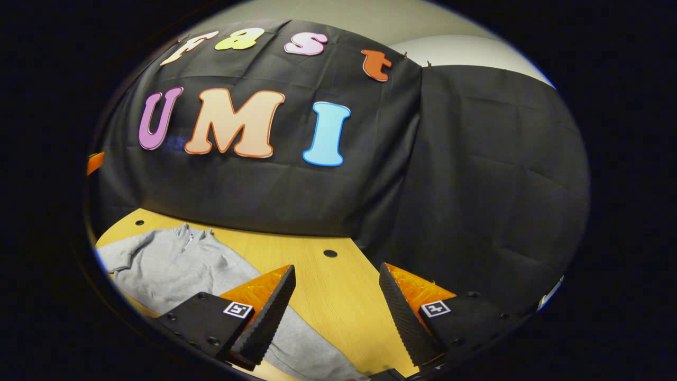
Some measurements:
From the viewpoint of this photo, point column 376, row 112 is 73 cm away.
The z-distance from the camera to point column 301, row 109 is 60 cm.
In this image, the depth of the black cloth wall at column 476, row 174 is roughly 52 cm.
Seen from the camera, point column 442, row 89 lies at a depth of 63 cm.
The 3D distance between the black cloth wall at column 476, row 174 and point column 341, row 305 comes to 71 cm.
